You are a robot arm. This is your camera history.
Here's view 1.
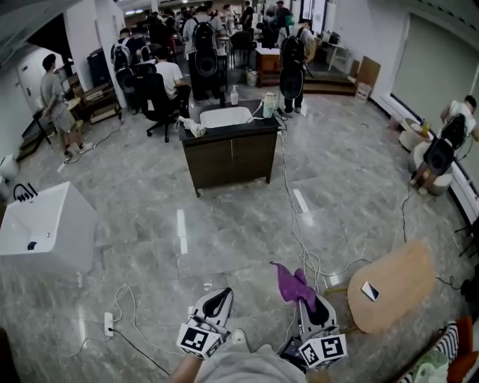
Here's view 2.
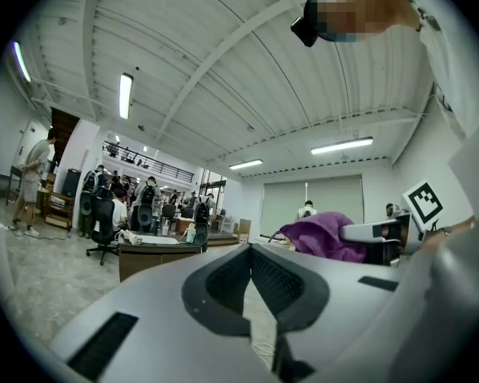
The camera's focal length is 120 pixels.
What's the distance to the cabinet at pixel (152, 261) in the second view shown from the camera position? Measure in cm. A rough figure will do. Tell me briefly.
91 cm, roughly.
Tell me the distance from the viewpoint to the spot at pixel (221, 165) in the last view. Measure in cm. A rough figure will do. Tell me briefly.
455 cm, roughly.
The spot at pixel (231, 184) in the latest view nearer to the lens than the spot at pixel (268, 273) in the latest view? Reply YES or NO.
NO
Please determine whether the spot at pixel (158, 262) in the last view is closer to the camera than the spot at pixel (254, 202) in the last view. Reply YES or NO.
YES
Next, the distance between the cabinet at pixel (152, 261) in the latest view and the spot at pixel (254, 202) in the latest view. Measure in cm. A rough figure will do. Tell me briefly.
About 430 cm, straight-line.
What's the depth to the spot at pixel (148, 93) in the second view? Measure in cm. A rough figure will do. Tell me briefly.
Looks like 152 cm.
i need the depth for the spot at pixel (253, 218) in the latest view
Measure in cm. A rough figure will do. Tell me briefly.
Depth: 485 cm.
